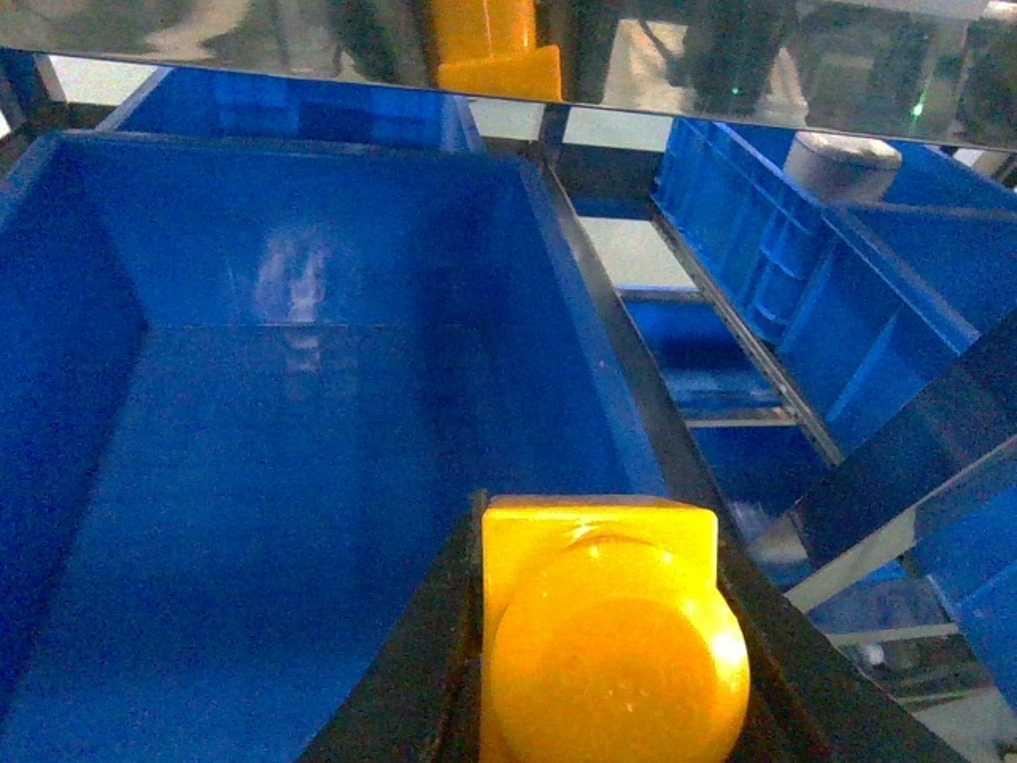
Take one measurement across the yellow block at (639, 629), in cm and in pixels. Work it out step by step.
Physical span ~ 2.8 cm
Opposite edges: (485, 629), (739, 629)
Span in the image = 739 - 485 = 254 px
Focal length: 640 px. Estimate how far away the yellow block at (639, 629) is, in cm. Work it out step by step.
Distance from the camera = focal length * physical span / span in the image = 640 * 2.8 / 254 = 7.1 cm
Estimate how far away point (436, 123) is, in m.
0.84
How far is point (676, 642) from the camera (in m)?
0.07
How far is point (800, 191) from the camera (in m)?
0.64
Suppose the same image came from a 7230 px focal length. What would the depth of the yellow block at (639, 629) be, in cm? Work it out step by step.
Distance from the camera = focal length * physical span / span in the image = 7230 * 2.8 / 254 = 79.7 cm
